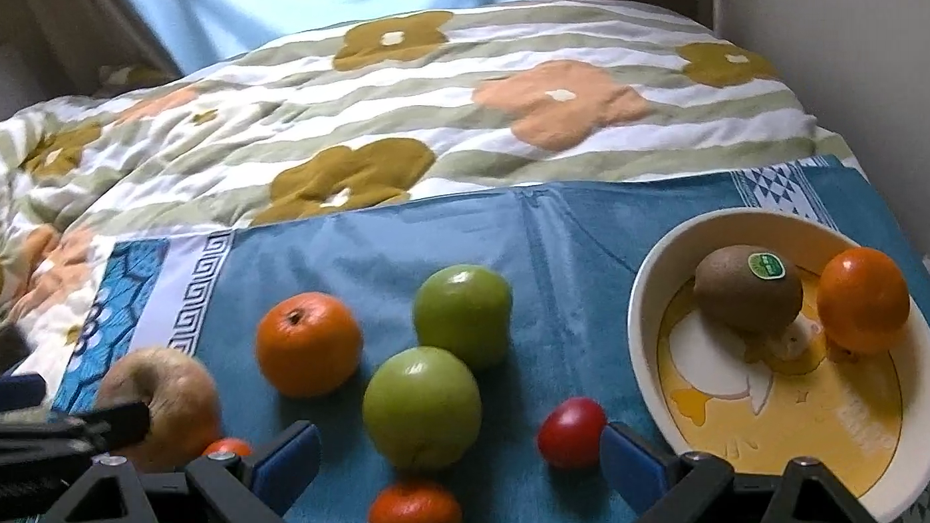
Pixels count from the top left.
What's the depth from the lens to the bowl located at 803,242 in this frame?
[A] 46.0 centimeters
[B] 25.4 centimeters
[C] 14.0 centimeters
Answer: B
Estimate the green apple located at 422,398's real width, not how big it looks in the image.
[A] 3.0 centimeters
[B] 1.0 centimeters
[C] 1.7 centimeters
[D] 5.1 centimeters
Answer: D
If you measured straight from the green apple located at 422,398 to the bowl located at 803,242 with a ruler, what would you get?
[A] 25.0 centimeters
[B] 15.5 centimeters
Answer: A
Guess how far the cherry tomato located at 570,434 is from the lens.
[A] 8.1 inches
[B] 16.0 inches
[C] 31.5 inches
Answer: A
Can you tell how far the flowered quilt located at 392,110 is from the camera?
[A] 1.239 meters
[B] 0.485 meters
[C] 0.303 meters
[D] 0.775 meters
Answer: D
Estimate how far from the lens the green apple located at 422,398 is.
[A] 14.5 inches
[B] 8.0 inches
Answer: B
